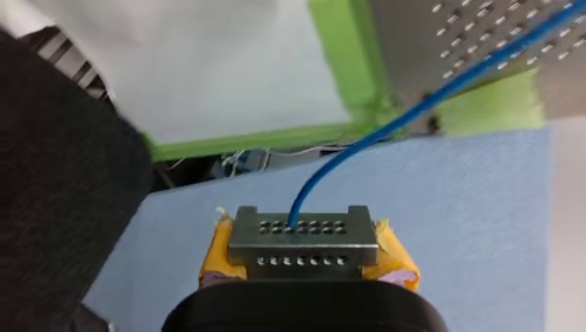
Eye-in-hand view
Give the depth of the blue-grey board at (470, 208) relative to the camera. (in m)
0.448 metres
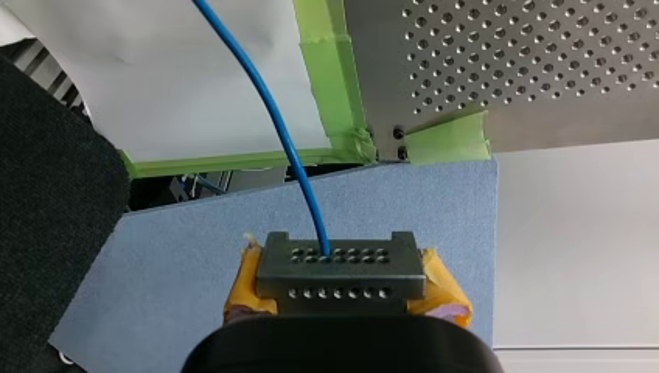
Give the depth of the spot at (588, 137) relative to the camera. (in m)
0.451 metres
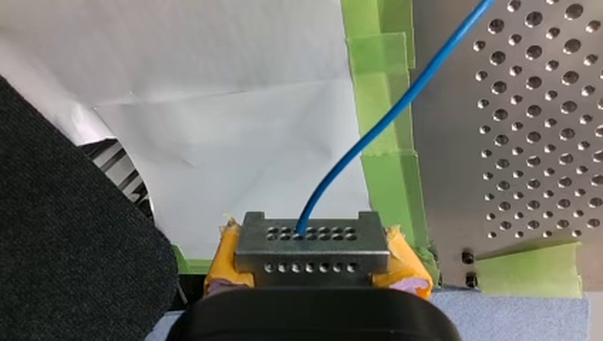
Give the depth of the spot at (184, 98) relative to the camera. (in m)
0.377 metres
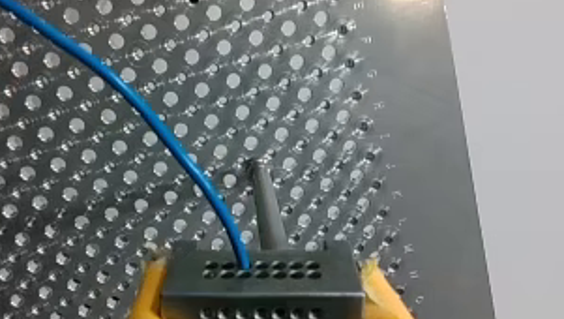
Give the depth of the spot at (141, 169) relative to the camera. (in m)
0.355 metres
